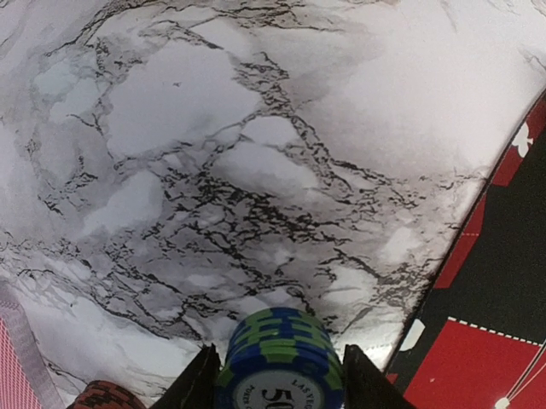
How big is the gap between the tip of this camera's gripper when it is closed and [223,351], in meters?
0.026

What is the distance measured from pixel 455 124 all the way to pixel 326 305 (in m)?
0.084

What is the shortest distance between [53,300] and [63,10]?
0.445ft

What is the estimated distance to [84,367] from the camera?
108 millimetres

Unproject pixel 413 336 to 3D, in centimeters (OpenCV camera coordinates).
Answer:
(5.5, 5.2, 10.2)

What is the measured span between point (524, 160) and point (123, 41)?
0.172m

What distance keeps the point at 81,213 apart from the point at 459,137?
0.151 metres

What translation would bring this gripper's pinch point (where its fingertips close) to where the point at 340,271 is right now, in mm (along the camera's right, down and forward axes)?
(21, -31, 7)

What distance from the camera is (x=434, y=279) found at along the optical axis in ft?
0.326

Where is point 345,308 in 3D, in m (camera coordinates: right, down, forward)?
(0.025, 0.037, 0.102)

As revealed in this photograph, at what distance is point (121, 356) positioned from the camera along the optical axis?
0.349 ft

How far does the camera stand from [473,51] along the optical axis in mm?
88

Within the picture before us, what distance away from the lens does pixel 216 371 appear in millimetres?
87

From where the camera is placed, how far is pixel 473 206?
0.315 feet

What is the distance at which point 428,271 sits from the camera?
100mm

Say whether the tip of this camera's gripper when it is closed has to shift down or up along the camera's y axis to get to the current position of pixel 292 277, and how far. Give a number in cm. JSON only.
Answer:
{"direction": "up", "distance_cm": 2.9}

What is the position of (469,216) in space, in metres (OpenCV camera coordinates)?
(0.074, 0.003, 0.095)

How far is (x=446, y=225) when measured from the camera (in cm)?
9.8

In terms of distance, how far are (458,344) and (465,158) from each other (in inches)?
3.20

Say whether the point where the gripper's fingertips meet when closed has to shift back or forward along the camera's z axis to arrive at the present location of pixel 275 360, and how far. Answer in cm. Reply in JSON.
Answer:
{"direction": "back", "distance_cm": 2.1}

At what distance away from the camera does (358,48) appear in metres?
0.089

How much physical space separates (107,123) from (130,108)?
0.037 ft
